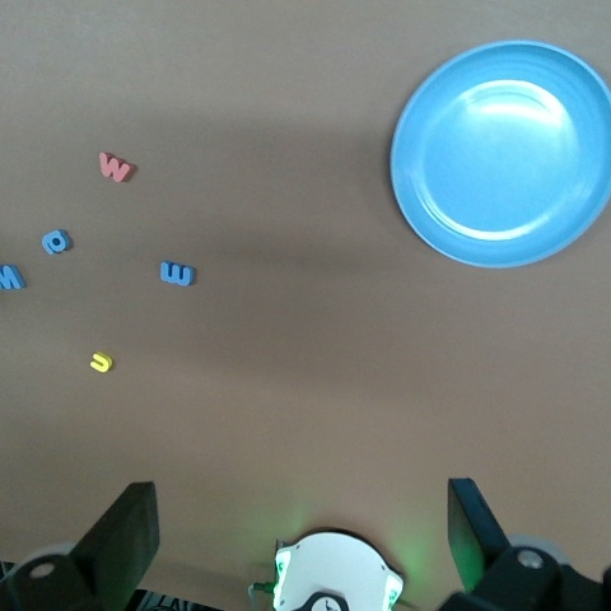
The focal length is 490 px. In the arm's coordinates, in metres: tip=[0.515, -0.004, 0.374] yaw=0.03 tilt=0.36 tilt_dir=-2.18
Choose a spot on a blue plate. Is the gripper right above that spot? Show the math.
Blue plate: at (509, 139)
Going straight down, the gripper lands at: (402, 223)
Gap right in the picture: about 0.095 m
Gap up in the picture: about 0.084 m
Picture right, in the arm's axes = (cos(yaw), sin(yaw)) = (cos(0.03), sin(0.03)) = (1.000, 0.030)
Picture up, in the arm's axes = (-sin(yaw), cos(yaw)) = (-0.030, 1.000)
Move = gap right * picture right + gap up * picture up = 0.095 * (1.000, 0.030) + 0.084 * (-0.030, 1.000) = (0.092, 0.087) m
Goal = tip + move = (0.515, -0.004) + (0.092, 0.087) = (0.607, 0.083) m
Distance to move = sqrt(0.092^2 + 0.087^2) = 0.127 m
Lined up (within 0.02 m)? 0.127 >= 0.02, so no
